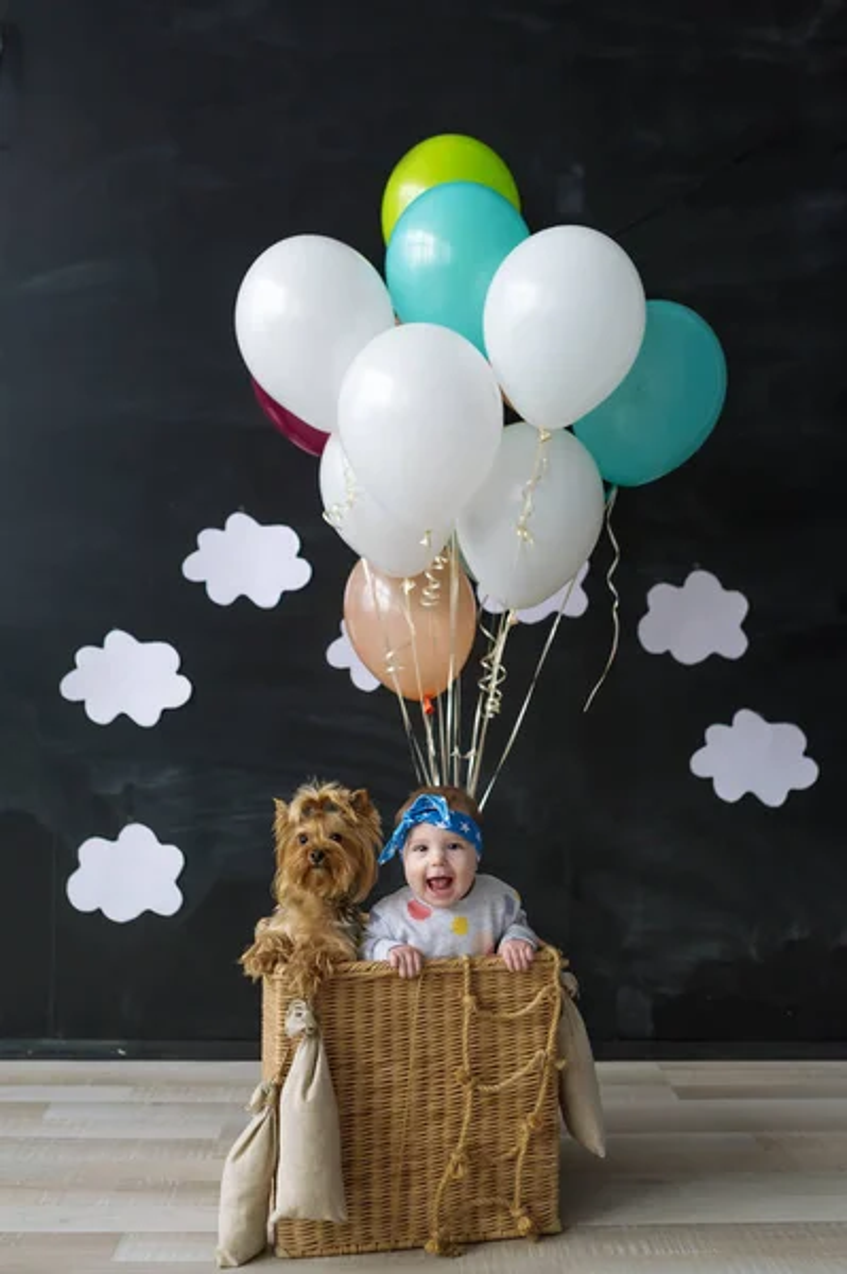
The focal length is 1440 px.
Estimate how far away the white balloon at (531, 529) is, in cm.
231.2
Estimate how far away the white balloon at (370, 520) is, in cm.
231.8
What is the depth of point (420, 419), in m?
2.111
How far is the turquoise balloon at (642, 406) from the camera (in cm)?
246.7
